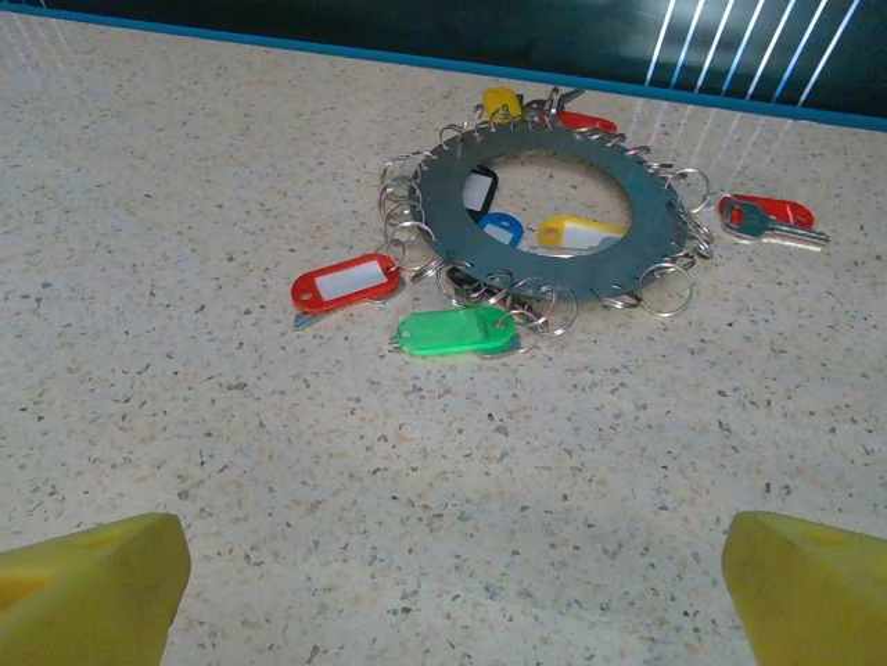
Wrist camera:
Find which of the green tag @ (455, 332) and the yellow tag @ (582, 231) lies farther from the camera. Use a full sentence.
Given the green tag @ (455, 332) and the yellow tag @ (582, 231), the farther one from the lens is the yellow tag.
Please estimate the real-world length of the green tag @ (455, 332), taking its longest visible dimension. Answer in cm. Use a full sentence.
End to end, the green tag @ (455, 332) spans about 5 centimetres.
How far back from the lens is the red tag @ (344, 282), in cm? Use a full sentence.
Along the camera's viewing axis, the red tag @ (344, 282) is 24 centimetres out.
